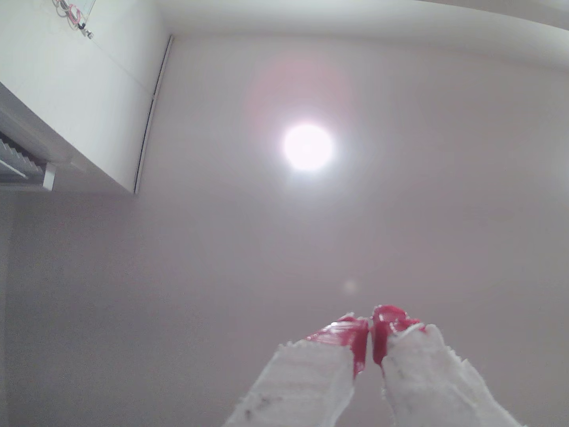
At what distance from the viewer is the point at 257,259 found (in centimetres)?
93.8

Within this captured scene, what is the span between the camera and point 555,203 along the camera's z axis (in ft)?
2.946

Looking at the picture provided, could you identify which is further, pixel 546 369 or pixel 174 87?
pixel 174 87

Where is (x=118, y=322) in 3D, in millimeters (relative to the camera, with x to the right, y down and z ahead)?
(-354, 226, 943)

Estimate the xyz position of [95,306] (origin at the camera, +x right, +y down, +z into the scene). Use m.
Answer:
(-0.413, 0.196, 0.956)

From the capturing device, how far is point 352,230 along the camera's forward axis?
93.0cm

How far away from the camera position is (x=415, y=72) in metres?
0.987

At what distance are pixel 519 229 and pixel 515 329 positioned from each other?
20.5 centimetres

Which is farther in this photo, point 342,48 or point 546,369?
point 342,48

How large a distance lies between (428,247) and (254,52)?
1.843ft

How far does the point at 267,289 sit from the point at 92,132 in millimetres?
443

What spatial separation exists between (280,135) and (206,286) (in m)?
0.337

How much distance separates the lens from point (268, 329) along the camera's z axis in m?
0.907

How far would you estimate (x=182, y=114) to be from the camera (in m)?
1.020

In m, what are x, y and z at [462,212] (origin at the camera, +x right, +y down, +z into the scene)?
(0.349, -0.002, 0.915)

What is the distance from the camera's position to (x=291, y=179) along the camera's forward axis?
964mm

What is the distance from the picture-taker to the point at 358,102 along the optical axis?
0.983m

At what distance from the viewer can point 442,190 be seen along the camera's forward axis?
0.928 metres

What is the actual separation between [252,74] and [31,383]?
2.953 ft

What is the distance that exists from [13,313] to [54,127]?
23.43 inches
